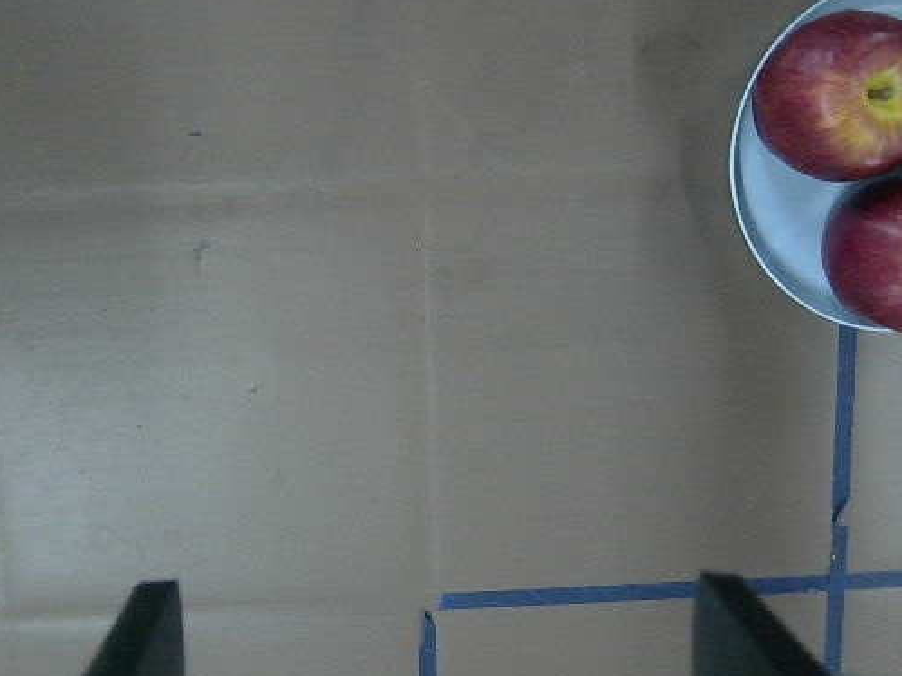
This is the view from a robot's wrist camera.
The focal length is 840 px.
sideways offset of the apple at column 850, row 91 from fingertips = Right 199 millimeters
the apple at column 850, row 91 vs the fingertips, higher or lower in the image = Higher
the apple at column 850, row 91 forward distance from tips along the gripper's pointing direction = 228 millimeters
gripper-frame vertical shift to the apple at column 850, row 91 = Up 127 millimeters
